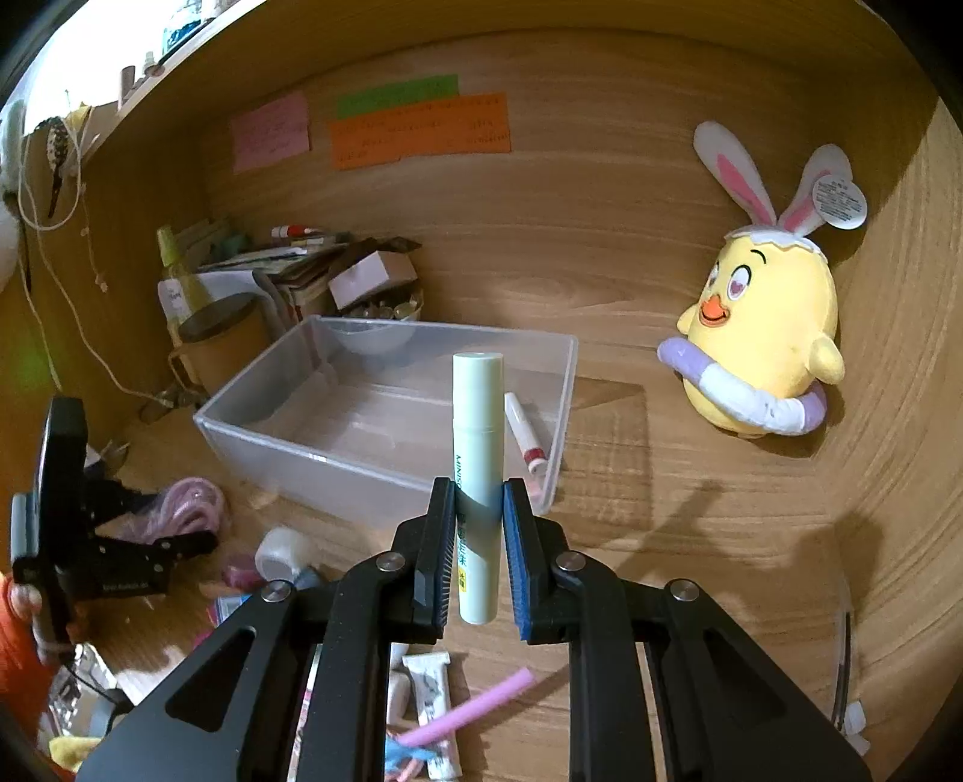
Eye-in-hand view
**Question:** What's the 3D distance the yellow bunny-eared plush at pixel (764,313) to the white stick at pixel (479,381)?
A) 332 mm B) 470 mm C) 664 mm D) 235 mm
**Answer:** D)

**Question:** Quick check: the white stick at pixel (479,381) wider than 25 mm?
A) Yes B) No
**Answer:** B)

